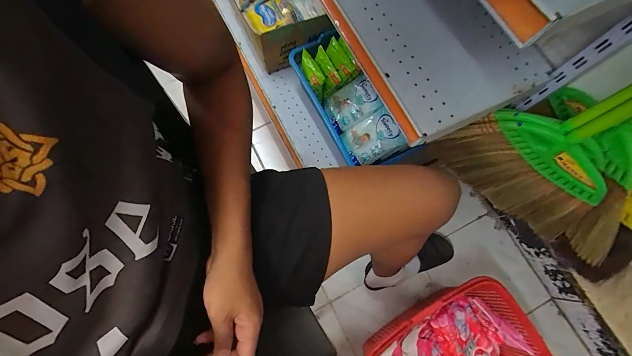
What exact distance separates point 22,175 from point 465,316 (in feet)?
2.92

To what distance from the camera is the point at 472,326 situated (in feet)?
2.50

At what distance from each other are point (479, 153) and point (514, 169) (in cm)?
6.9

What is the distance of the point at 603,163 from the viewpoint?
515mm

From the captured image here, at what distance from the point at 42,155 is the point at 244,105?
22.6 cm

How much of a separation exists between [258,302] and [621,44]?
630 mm

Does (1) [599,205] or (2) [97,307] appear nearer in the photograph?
(2) [97,307]

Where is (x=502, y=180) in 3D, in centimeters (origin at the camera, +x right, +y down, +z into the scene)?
(39.4, 0.5, 63.1)

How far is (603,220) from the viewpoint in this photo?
54.4 centimetres

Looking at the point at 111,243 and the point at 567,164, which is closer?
the point at 111,243

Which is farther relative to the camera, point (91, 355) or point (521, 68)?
point (521, 68)

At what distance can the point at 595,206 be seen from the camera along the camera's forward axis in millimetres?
543

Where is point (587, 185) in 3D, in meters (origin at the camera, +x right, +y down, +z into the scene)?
(0.476, 0.014, 0.524)

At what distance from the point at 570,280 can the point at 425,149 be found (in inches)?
22.22

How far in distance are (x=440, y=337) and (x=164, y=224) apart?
689mm

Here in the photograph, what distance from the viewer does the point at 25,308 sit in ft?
0.67

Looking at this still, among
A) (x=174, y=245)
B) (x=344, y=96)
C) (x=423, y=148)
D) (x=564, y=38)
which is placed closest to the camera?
(x=174, y=245)

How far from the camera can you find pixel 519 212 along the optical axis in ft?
2.24

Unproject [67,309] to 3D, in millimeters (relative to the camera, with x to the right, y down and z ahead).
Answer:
(-187, 99, 225)

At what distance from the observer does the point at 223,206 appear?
344mm

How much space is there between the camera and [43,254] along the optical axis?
0.20 meters

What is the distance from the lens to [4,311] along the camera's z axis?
194 millimetres

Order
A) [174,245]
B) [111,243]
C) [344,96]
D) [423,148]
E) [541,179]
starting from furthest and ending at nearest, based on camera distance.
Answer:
1. [344,96]
2. [423,148]
3. [541,179]
4. [174,245]
5. [111,243]
